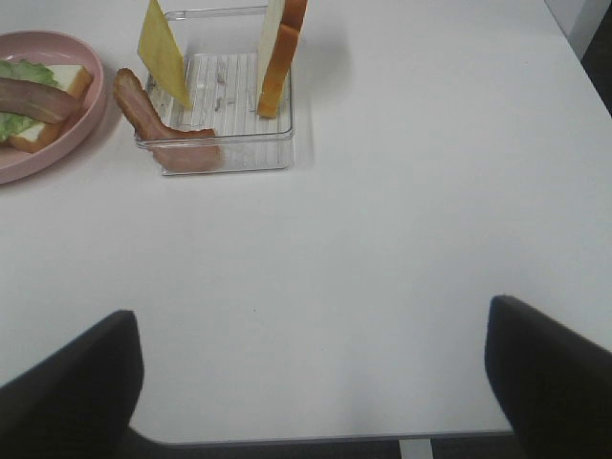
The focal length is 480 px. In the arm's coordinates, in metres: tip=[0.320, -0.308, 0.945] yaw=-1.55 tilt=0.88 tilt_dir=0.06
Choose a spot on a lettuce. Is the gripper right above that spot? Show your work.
Lettuce: at (13, 123)
Spot straight below the gripper: (312, 426)
Error right in the image ≈ -0.270 m
Error up in the image ≈ 0.258 m
Image right, in the arm's axes = (cos(yaw), sin(yaw)) = (cos(-1.55), sin(-1.55)) = (0.021, -1.000)
Image up, in the arm's axes = (-sin(yaw), cos(yaw)) = (1.000, 0.021)
Move = error right × image right + error up × image up = -0.270 × (0.021, -1.000) + 0.258 × (1.000, 0.021) = (0.252, 0.275) m
Goal = tip + move = (0.320, -0.308) + (0.252, 0.275) = (0.572, -0.033) m
Length of the move = √(0.252² + 0.275²) = 0.373 m
Lined up (within 0.02 m)? 0.373 ≥ 0.02, so no
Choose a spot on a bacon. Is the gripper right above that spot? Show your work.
Bacon: at (43, 102)
Spot straight below the gripper: (312, 426)
Error right in the image ≈ -0.250 m
Error up in the image ≈ 0.283 m
Image right, in the arm's axes = (cos(yaw), sin(yaw)) = (cos(-1.55), sin(-1.55)) = (0.021, -1.000)
Image up, in the arm's axes = (-sin(yaw), cos(yaw)) = (1.000, 0.021)
Move = error right × image right + error up × image up = -0.250 × (0.021, -1.000) + 0.283 × (1.000, 0.021) = (0.278, 0.256) m
Goal = tip + move = (0.320, -0.308) + (0.278, 0.256) = (0.598, -0.052) m
Length of the move = √(0.278² + 0.256²) = 0.378 m
Lined up (within 0.02 m)? 0.378 ≥ 0.02, so no
